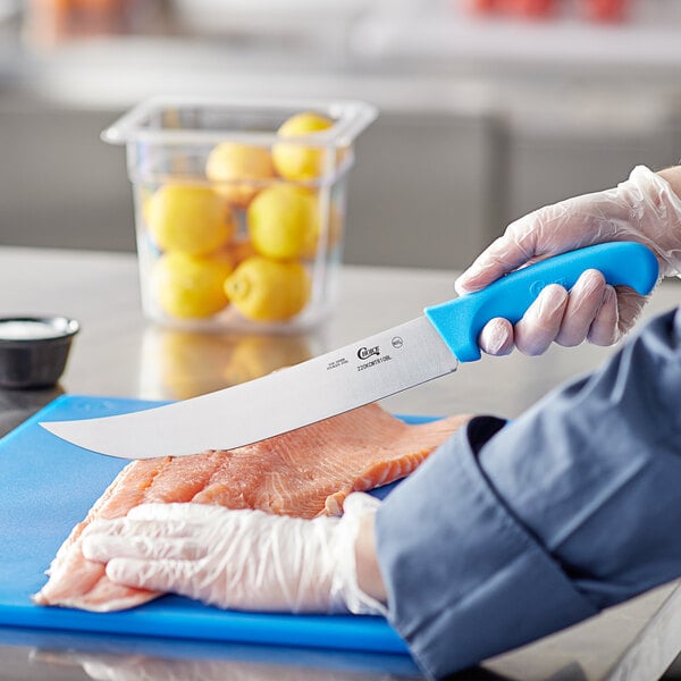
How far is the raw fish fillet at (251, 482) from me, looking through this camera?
Approximately 120.6 centimetres.
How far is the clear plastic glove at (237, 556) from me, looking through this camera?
Approximately 110.0 centimetres.
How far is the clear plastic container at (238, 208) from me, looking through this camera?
Approximately 152.7 centimetres.
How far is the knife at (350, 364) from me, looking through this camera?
Approximately 122.8 centimetres.
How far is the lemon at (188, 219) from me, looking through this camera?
Approximately 151.1 centimetres.
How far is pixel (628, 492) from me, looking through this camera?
Approximately 102.8 centimetres.
